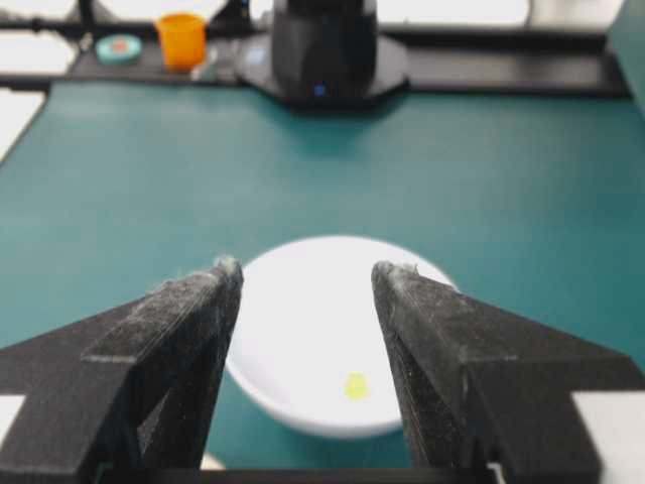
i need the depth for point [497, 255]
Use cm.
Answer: 54.0 cm, roughly.
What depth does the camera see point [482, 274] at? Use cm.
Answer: Somewhere near 52.1 cm.
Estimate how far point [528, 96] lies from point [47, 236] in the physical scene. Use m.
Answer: 0.540 m
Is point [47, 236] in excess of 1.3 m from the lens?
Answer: No
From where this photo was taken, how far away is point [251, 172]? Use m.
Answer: Roughly 0.624 m.
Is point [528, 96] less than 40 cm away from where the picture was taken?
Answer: No
